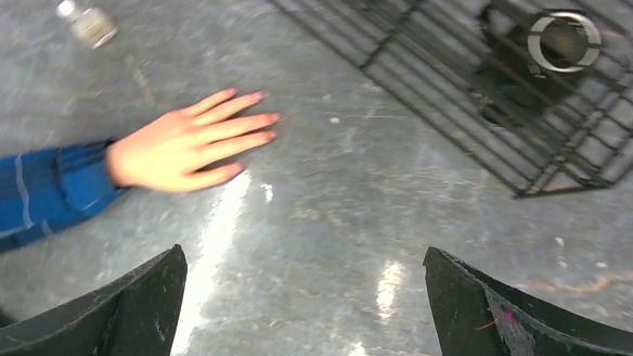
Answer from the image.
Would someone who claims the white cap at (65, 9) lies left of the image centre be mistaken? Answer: no
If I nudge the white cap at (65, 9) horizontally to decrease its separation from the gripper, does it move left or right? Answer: right
